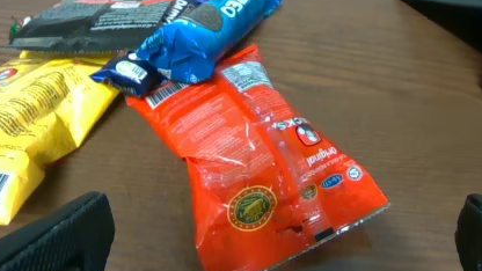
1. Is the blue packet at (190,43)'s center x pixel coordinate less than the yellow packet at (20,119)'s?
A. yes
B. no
B
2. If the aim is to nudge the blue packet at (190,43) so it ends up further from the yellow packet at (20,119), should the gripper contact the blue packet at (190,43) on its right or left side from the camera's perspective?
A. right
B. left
B
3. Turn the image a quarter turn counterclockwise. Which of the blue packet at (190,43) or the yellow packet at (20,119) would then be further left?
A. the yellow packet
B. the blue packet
B
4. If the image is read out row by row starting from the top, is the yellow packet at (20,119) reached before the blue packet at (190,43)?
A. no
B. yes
A
